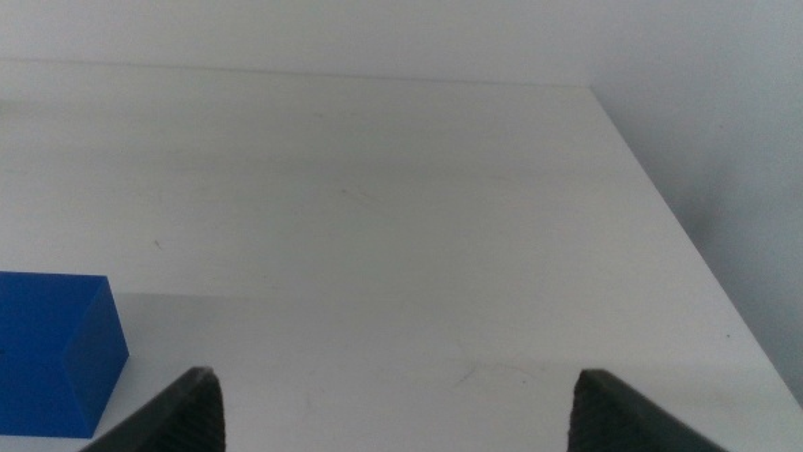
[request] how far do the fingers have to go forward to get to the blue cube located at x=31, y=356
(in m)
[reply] 0.11 metres
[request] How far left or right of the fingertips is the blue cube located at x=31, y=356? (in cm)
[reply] Left: 14 centimetres
